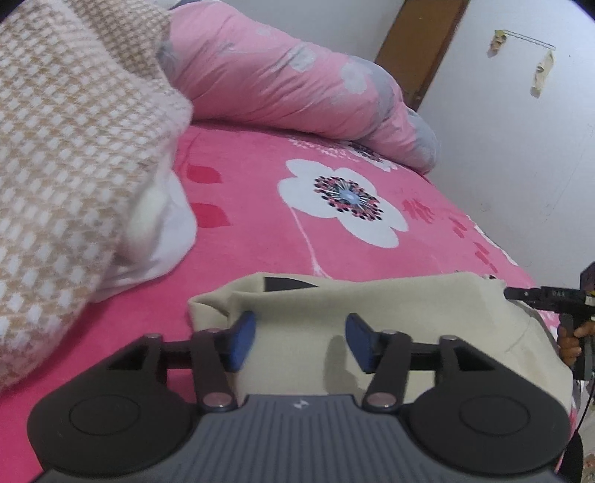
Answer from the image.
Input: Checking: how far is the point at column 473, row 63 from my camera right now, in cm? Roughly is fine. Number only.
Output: 130
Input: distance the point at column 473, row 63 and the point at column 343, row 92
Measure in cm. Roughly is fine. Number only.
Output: 167
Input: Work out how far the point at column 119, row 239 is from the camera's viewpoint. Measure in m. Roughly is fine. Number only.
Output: 0.13
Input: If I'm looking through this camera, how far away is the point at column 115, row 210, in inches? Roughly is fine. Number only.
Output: 5
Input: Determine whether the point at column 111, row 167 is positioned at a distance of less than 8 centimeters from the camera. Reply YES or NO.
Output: NO
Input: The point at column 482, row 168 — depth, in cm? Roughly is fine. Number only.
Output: 136
